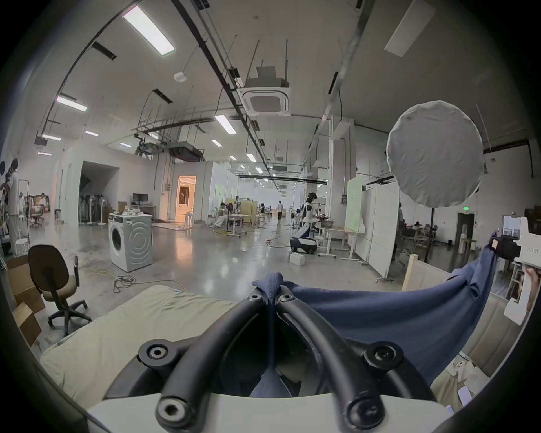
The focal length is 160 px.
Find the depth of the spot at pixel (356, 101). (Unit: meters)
4.159 m.
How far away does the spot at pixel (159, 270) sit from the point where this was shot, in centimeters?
209.0 cm.
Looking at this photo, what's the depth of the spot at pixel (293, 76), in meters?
3.659 m.
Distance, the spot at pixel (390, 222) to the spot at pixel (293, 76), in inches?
189.7 in.
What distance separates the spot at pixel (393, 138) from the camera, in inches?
31.6 in.
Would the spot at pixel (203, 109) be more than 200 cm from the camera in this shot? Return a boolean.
True
